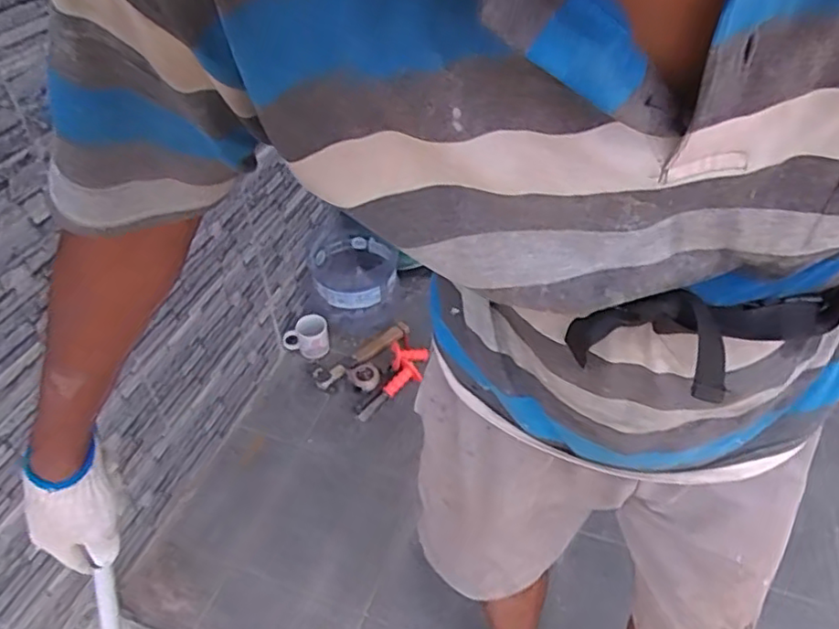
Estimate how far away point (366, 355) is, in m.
1.651
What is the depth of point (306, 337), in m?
1.639
